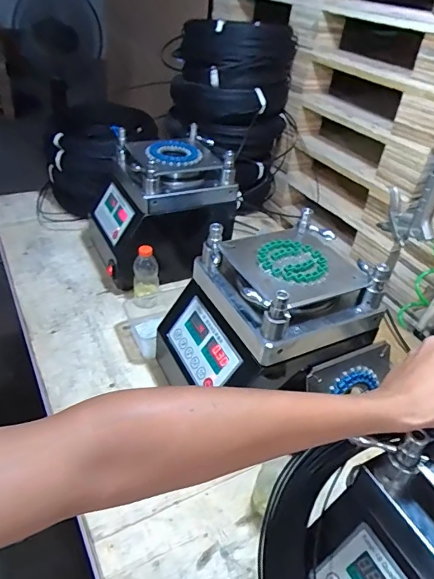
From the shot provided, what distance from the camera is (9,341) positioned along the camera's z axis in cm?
196.1

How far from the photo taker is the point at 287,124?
51.28 inches

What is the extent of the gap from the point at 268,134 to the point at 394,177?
37.4 cm

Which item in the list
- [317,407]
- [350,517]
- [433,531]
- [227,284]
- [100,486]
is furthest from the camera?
[227,284]

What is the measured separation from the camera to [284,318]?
0.547 m

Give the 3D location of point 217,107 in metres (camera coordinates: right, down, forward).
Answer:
(0.001, -0.496, 1.184)

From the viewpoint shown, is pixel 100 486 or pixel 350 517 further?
pixel 350 517

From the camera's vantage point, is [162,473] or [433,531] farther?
[433,531]

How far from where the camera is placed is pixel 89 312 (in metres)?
0.927

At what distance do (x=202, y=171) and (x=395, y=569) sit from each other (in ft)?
2.481

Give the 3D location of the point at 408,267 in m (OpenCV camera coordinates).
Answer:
(0.487, -0.056, 1.103)

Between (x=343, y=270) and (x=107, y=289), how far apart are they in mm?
560

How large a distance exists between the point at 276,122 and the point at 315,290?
798 mm

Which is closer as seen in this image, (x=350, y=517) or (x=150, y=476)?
(x=150, y=476)

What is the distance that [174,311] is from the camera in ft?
2.403

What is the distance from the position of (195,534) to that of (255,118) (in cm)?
98.7

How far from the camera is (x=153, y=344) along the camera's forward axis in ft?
2.538

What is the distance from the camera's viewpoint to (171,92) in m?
1.249

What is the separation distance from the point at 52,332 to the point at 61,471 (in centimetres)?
64.5

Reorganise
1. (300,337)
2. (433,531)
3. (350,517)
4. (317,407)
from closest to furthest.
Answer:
(317,407)
(433,531)
(350,517)
(300,337)

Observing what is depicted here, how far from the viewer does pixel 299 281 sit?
60.6cm

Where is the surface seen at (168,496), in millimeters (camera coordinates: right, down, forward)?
(-70, 297, 623)

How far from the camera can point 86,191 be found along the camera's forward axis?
3.851 ft
